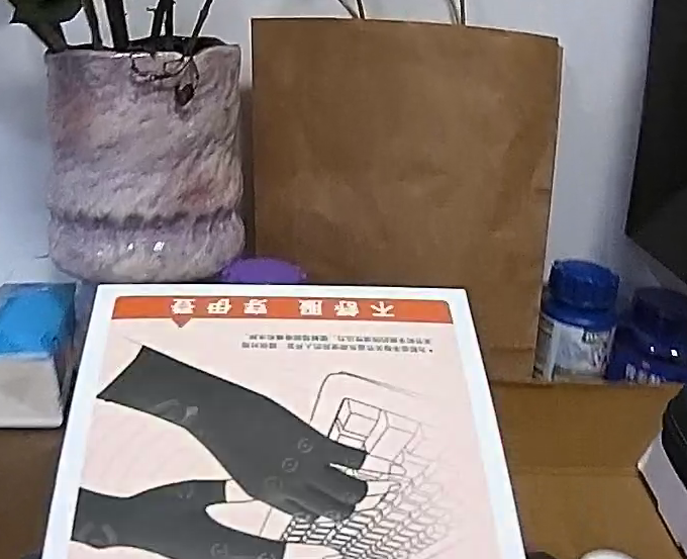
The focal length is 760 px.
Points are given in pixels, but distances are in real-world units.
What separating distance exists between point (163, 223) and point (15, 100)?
20.4 centimetres

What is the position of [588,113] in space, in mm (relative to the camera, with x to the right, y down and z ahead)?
(185, -128, 543)

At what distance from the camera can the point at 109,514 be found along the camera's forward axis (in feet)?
0.428

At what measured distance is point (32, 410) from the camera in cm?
45.7

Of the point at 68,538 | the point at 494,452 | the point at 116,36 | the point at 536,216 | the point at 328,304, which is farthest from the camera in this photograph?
the point at 536,216

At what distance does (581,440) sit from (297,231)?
23.4 cm

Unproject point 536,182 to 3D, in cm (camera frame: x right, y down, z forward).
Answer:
(13.0, -6.7, 49.5)

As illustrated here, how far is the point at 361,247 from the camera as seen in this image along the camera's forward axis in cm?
50.5

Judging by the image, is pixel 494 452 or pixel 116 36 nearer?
pixel 494 452

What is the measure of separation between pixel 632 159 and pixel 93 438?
512 millimetres

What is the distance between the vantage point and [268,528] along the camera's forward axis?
0.132 m

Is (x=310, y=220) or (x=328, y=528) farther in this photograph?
(x=310, y=220)

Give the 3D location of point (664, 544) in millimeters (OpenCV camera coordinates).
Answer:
(196, 153, 404)

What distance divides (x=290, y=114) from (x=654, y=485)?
33.8cm

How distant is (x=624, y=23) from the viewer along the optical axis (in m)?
0.517

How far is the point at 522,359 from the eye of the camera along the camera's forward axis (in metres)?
0.527

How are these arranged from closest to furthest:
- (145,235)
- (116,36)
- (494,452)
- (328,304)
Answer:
(494,452) → (328,304) → (116,36) → (145,235)

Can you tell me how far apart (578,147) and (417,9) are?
15.8 centimetres

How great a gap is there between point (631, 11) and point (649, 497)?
347mm

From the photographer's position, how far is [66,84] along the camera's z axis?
42.0 centimetres

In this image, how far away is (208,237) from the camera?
1.540 feet

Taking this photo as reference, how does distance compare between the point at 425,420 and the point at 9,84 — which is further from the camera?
the point at 9,84

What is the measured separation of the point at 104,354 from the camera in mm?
160
